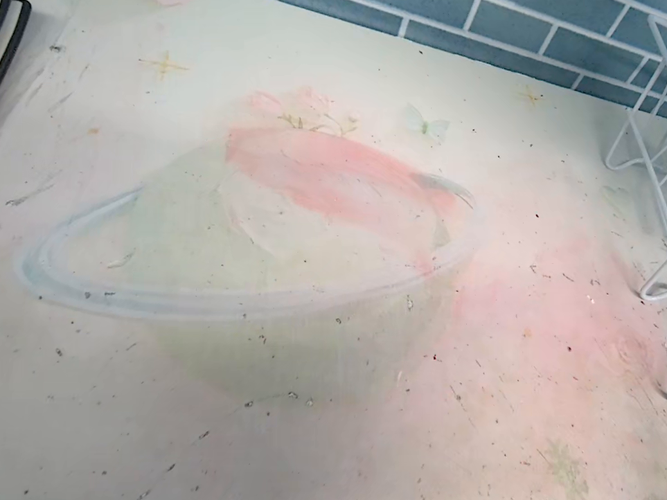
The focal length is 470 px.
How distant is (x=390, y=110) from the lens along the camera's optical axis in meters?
0.396

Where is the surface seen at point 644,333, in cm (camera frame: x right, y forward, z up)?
(23.8, 31.3, -6.1)

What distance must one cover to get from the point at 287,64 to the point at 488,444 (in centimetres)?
31.1

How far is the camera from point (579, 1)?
1.434 ft

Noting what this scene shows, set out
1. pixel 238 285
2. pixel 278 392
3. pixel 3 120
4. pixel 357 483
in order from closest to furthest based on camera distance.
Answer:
pixel 357 483, pixel 278 392, pixel 238 285, pixel 3 120

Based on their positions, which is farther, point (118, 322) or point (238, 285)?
point (238, 285)

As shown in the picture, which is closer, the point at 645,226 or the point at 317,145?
the point at 317,145

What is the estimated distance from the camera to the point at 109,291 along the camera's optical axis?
10.76 inches

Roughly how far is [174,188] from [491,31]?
35.4cm

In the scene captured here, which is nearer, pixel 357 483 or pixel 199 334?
pixel 357 483

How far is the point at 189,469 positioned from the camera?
0.231 metres

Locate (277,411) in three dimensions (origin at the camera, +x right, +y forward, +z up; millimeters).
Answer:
(-26, 250, -77)

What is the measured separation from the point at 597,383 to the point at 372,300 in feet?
0.535

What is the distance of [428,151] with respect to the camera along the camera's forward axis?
379 millimetres

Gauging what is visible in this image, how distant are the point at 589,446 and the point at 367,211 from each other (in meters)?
0.205

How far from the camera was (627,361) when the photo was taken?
29.7cm

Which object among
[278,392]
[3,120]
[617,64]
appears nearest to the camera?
[278,392]

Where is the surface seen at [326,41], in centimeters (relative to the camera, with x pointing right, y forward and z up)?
(-0.2, 42.9, 17.1)

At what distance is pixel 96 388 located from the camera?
0.808 feet

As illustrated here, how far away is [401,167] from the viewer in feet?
1.186

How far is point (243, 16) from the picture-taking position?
423 mm

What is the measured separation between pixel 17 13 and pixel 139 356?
0.213 m

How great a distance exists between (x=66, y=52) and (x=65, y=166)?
94 millimetres
